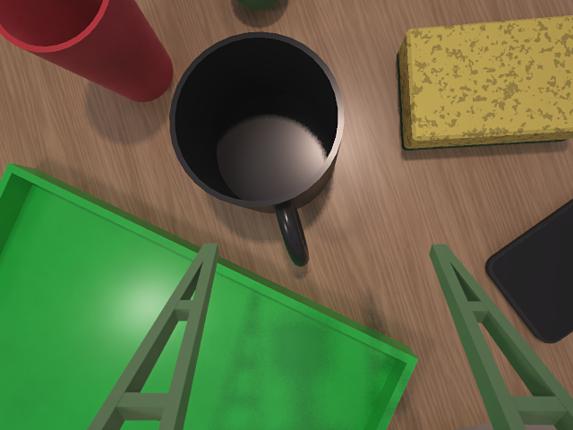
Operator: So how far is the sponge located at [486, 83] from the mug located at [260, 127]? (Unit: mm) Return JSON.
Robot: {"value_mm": 150}
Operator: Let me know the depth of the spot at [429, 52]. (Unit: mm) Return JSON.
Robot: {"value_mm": 245}
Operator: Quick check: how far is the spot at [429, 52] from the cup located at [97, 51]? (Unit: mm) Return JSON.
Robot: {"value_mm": 194}
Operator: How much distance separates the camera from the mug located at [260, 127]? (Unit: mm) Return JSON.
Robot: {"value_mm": 282}
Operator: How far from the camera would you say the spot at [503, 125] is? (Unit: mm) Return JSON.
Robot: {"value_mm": 239}
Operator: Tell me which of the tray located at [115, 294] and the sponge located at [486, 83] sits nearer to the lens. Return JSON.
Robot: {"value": "sponge"}
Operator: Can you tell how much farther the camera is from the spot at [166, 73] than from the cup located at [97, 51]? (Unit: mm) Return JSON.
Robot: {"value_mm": 77}
